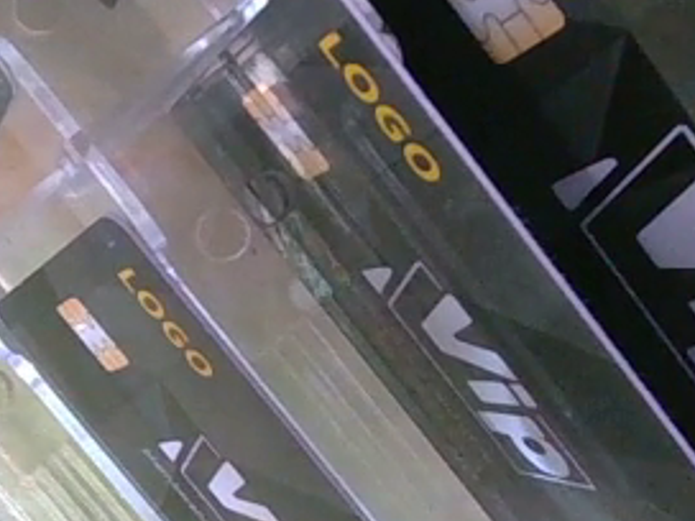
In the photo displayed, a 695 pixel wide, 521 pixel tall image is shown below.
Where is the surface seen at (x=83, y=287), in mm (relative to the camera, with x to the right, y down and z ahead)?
(-31, 3, 116)

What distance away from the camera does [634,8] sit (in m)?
0.079

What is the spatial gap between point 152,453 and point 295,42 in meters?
0.070

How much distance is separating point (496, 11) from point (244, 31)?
2.3cm

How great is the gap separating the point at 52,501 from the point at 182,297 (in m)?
0.086

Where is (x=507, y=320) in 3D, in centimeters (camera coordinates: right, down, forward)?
(1.4, 0.5, 9.1)

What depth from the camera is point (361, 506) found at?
0.358 feet

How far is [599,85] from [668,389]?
0.108ft

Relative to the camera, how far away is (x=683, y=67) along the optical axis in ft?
0.261

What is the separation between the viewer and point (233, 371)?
10.6cm

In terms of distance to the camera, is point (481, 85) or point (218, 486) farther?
point (218, 486)

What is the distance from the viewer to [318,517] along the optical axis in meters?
0.114

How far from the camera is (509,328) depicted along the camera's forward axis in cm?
9.2

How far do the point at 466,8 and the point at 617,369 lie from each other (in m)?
0.033

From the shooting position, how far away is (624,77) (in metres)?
0.083

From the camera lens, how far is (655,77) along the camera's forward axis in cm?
8.1

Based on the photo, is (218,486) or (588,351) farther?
(218,486)

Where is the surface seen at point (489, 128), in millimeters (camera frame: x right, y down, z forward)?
(13, -12, 93)

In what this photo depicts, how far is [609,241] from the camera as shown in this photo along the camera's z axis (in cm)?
9.3

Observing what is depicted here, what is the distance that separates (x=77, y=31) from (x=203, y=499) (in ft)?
0.208
